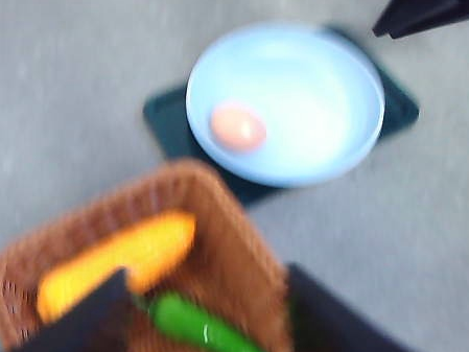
Toward the brown wicker basket at [231, 273]: must the blue plate at [309, 84] shift left or right in the frame?
left
If the robot picked up the blue plate at [309, 84], would it need to carry it left or right to reach the egg?
left
Is the gripper opening of 6.1 cm too narrow to fit around the egg? Write 1 for yes and 0 for no.
0
When the yellow corn cob is moved to the blue plate at [309, 84], does it go right or left in the photo?
right
